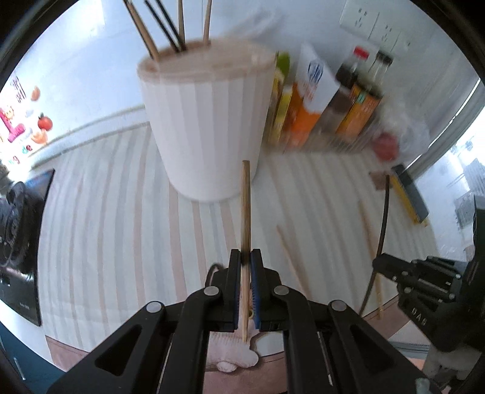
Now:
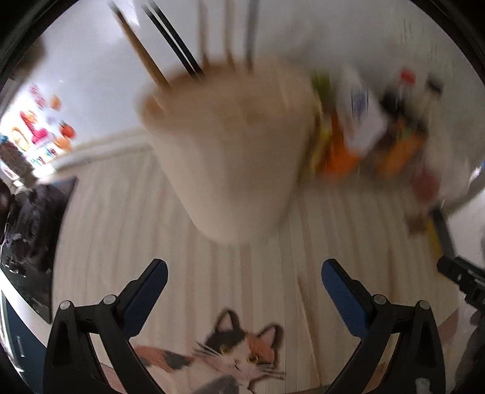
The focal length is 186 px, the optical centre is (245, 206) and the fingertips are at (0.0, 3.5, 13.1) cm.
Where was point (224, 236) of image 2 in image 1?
[204, 192]
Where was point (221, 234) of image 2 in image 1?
[200, 190]
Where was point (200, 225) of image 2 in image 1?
[180, 185]
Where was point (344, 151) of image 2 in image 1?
[304, 112]
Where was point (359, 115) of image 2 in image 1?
[316, 81]
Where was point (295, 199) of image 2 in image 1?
[264, 159]
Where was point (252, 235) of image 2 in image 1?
[229, 189]
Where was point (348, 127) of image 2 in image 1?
[306, 91]
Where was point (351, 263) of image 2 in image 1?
[325, 213]
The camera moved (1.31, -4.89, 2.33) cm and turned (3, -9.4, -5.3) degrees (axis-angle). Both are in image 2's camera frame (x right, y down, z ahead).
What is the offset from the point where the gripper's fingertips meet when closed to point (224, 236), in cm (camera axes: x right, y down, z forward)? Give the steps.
Match in image 1: (204, 192)
Lens distortion: small
Corrected for the turn = (204, 192) rotated by (-3, 9.4, 5.3) degrees = (236, 200)
Shift in y = 200 − 236 = -36 px
Pixels from centre = 200 − 206 = -6 px
Depth = (focal length × move down − pixels from centre × move ahead) ÷ shift = (186 × (-4.89) − (-6) × 2.33) ÷ (-36) = (-909.54 − (-13.98)) ÷ (-36) = -895.56 ÷ (-36) = 24.9 cm
Right of the camera = (x − centre x) × depth ÷ focal length = (224 − 245) × 24.9 ÷ 186 = -2.8 cm
Down from the camera = (y − centre y) × depth ÷ focal length = (236 − 206) × 24.9 ÷ 186 = 4.0 cm
Offset = (right, down, depth) − fingertips = (-2.8, 4.0, 24.9) − (0.0, 3.5, 13.1) = (-2.8, 0.5, 11.8) cm
Between the fingers? no
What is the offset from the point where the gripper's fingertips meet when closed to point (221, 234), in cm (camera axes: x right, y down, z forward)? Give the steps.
Match in image 1: (200, 190)
Lens distortion: small
Corrected for the turn = (200, 190) rotated by (-3, 9.4, 5.3) degrees = (233, 197)
Shift in y = 197 − 234 = -37 px
Pixels from centre = 197 − 206 = -9 px
Depth = (focal length × move down − pixels from centre × move ahead) ÷ shift = (186 × (-4.89) − (-9) × 2.33) ÷ (-37) = (-909.54 − (-20.97)) ÷ (-37) = -888.57 ÷ (-37) = 24.0 cm
Right of the camera ≈ -3.3 cm
Down from the camera ≈ 3.6 cm
Offset = (right, down, depth) − fingertips = (-3.3, 3.6, 24.0) − (0.0, 3.5, 13.1) = (-3.3, 0.1, 10.9) cm
Between the fingers? no
